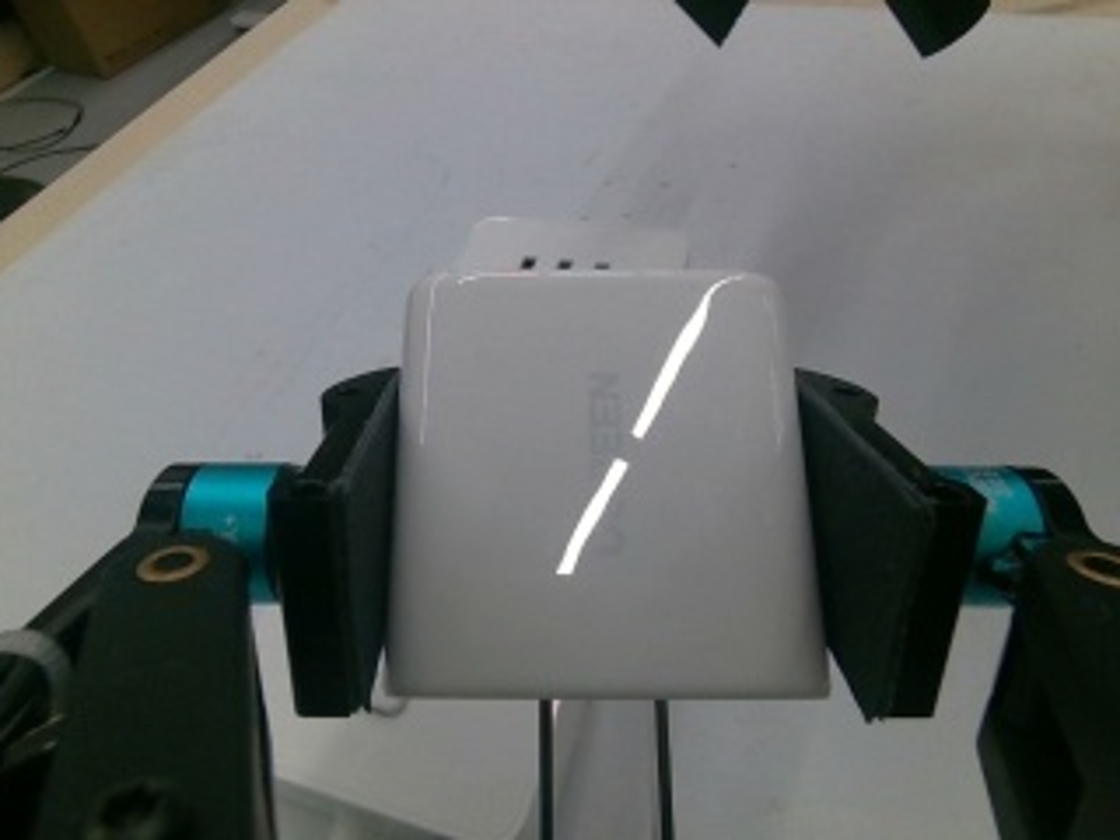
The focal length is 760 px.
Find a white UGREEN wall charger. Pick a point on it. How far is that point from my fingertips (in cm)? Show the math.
Where the fingertips would meet: at (586, 470), depth ≈ 11.4 cm
White UGREEN wall charger: at (607, 561), depth ≈ 9.0 cm
Forward = object depth - fingertip depth = 9.0 - 11.4 = -2.4 cm
Right of the fingertips ≈ 0.1 cm
Down from the fingertips ≈ 0.9 cm
Total distance = sqrt(forward^2 + right^2 + down^2) = sqrt((-2.4)^2 + 0.1^2 + 0.9^2) = 2.6 cm
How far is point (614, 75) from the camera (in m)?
0.429
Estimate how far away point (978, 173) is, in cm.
32.9
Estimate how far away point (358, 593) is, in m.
0.081
